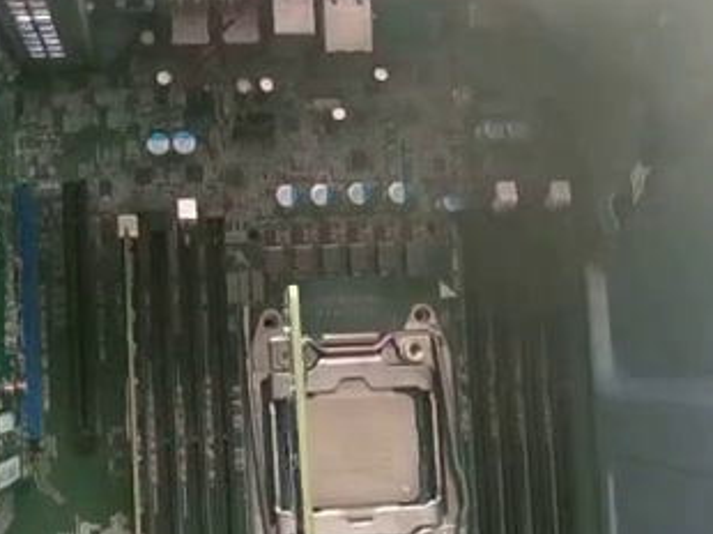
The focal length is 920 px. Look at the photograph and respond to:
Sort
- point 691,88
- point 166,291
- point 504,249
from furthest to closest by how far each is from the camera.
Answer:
point 504,249 → point 166,291 → point 691,88

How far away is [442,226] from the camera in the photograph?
0.348m

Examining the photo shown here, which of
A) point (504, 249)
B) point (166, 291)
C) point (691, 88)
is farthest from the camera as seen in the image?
point (504, 249)

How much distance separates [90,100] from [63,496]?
0.143 meters

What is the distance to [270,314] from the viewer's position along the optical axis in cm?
33.0

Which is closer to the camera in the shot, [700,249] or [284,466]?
[700,249]

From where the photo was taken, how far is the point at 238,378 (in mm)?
326

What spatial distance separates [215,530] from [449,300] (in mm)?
120

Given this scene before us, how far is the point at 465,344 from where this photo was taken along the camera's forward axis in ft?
1.128

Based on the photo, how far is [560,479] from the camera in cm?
34.3

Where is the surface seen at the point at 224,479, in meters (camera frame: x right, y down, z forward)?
(-0.047, 0.076, 0.319)

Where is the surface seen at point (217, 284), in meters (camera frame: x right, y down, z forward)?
(-0.050, 0.006, 0.325)

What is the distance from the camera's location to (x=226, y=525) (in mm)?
316

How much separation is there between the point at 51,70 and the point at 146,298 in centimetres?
9.1

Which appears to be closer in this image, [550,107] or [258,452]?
[258,452]

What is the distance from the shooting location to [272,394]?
0.324m

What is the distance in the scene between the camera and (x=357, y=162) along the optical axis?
343 mm

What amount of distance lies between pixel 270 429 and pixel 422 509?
2.42 inches

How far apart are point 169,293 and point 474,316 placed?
11.3cm

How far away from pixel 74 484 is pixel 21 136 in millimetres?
127

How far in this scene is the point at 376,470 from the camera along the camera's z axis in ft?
1.066

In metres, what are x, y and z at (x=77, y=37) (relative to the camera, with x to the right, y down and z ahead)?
(-0.094, -0.077, 0.302)
